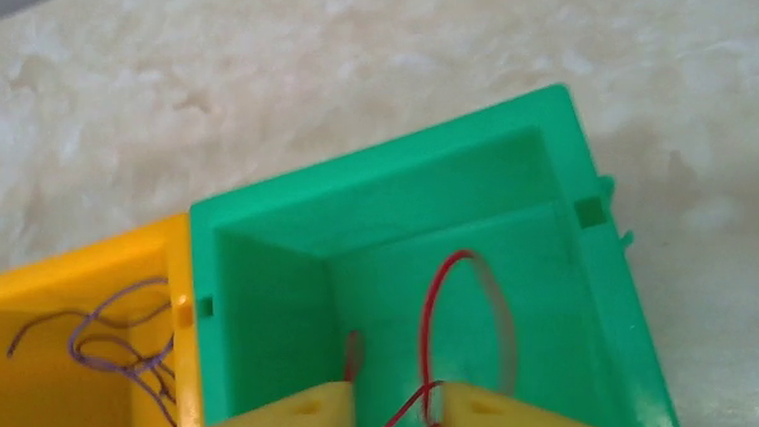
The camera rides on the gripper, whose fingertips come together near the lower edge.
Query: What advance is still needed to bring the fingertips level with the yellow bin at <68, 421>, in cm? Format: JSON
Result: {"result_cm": 9}
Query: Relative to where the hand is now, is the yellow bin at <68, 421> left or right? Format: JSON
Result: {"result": "left"}
